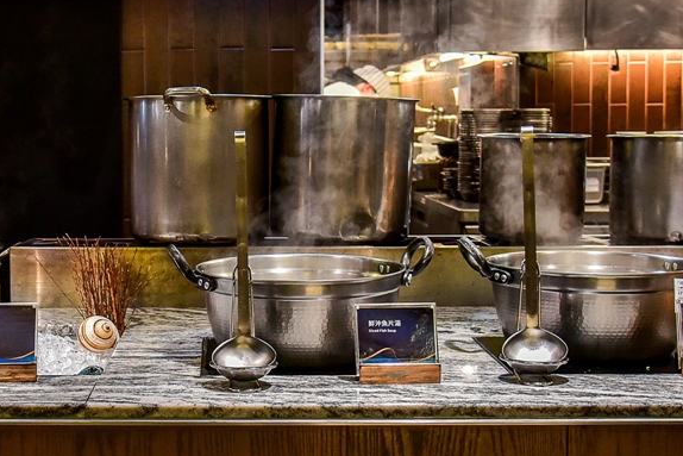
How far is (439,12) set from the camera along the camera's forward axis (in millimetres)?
4202

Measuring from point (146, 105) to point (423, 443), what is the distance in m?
0.97

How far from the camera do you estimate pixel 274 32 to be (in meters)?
3.24

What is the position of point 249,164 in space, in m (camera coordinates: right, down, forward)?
(-0.22, -0.15, 2.01)

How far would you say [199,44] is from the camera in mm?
3237

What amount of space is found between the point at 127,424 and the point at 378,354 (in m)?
0.43

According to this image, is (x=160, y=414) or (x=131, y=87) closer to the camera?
(x=160, y=414)

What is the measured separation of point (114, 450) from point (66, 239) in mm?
820

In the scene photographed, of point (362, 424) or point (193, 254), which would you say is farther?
point (193, 254)

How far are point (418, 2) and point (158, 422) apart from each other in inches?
140

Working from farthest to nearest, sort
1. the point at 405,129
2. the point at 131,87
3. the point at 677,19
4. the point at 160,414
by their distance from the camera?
the point at 677,19 > the point at 131,87 > the point at 405,129 > the point at 160,414

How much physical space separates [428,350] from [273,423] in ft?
0.98

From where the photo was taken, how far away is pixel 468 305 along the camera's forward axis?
7.05ft

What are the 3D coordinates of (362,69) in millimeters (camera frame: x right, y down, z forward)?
(139, -1167, 6326)

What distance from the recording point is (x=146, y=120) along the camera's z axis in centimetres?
191

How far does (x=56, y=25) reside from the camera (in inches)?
125

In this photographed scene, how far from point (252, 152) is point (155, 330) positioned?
466 mm

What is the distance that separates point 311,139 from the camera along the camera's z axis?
1.96 metres

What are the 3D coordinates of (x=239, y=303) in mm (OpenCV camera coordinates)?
(-177, 128, 1471)

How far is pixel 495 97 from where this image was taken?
4754 millimetres

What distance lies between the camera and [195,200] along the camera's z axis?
6.34 feet

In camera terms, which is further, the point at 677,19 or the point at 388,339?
the point at 677,19

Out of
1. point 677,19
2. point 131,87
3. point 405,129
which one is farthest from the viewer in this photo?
point 677,19
